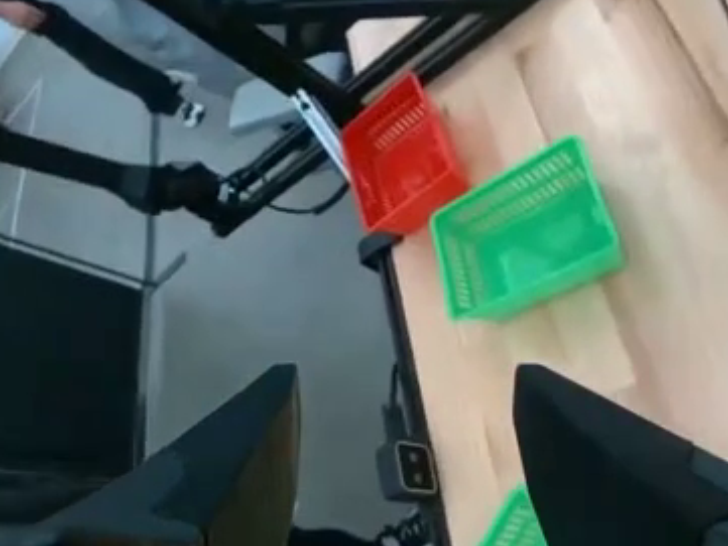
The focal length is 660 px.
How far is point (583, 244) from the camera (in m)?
0.557
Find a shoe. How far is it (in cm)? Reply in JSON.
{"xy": [406, 536], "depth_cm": 148.9}
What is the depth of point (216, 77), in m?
1.169
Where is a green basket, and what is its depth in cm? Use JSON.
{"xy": [527, 238], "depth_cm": 59.9}
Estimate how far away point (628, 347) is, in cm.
50.6
